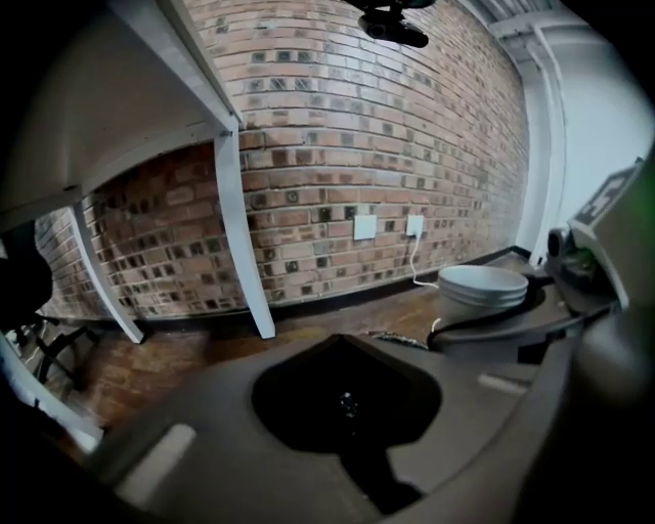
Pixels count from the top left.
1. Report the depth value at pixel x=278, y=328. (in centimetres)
56.9
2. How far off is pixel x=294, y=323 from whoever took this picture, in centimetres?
59.3
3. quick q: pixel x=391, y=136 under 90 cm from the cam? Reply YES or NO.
YES.
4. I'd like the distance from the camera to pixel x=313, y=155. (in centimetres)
40.1
